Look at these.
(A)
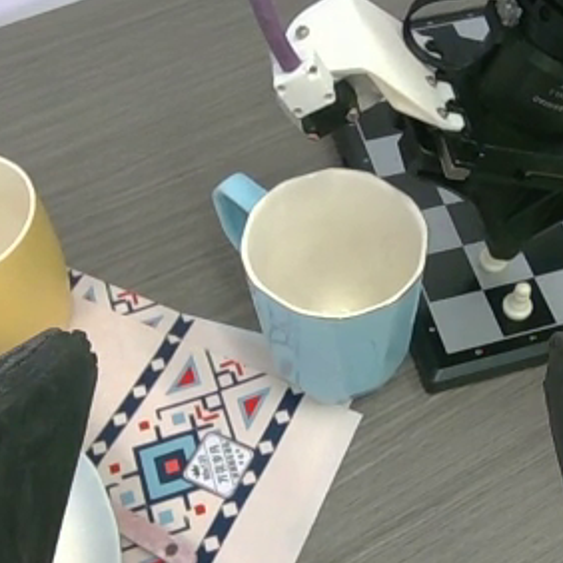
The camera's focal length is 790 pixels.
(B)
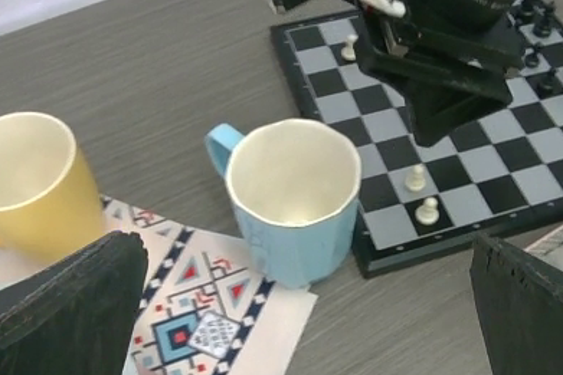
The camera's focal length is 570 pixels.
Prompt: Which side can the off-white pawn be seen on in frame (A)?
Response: right

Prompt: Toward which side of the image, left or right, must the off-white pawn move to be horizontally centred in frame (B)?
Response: left

